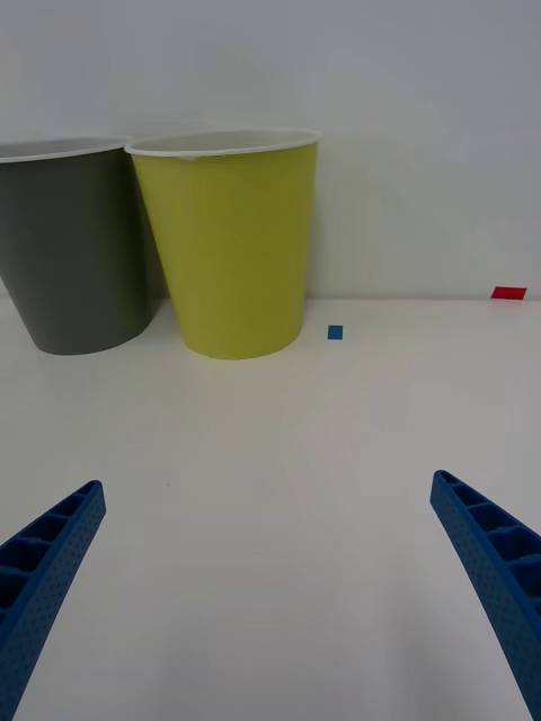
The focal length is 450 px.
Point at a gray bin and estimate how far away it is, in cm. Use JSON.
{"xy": [72, 251], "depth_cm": 47.4}
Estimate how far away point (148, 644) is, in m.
0.259
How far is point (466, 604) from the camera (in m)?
0.272
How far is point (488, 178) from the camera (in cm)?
55.3
